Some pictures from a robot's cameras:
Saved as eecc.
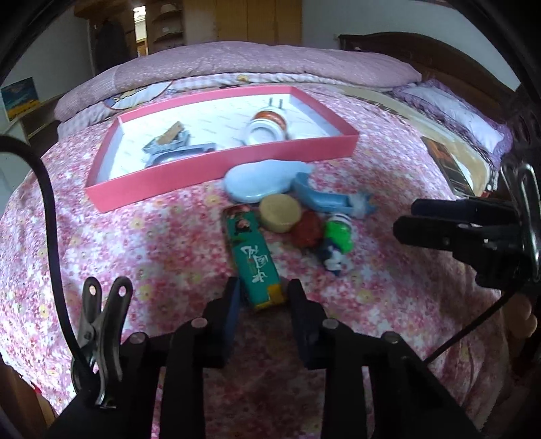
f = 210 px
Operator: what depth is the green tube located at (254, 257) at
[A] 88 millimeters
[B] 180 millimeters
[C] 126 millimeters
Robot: C
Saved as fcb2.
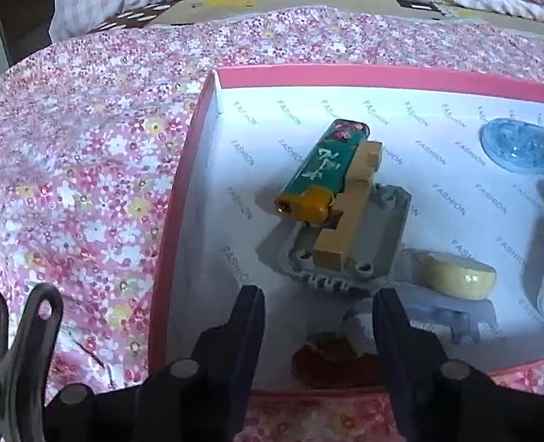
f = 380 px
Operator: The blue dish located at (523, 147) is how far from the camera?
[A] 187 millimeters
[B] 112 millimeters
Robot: A
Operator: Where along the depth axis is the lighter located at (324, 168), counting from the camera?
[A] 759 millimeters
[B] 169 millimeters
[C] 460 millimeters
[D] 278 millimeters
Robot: B
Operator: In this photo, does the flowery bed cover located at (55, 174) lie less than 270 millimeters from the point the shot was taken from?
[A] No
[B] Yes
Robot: B
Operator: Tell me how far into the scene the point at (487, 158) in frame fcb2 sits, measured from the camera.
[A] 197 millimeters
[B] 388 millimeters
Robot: A
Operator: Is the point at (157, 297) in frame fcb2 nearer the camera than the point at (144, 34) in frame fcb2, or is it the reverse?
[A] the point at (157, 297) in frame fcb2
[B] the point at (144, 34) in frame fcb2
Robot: A
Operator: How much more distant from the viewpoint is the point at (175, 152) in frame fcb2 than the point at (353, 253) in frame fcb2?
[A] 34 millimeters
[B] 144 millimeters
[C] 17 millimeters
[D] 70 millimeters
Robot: D
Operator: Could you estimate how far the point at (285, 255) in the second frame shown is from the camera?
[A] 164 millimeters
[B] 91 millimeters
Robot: A
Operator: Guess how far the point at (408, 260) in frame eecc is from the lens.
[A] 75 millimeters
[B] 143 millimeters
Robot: B
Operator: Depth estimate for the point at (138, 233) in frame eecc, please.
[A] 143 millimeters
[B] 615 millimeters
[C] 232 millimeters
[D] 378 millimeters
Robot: A
